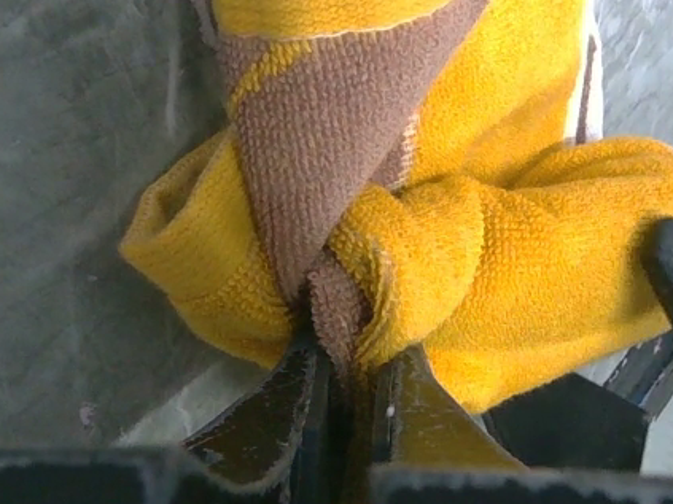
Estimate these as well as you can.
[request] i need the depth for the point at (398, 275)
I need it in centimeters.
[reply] 11.3 cm
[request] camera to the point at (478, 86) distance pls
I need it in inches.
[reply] 5.5 in
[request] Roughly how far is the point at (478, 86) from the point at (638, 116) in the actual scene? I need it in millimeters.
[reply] 160 mm
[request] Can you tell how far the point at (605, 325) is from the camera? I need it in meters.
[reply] 0.155 m
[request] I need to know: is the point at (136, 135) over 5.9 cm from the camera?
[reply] yep
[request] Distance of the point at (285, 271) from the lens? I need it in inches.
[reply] 4.6 in
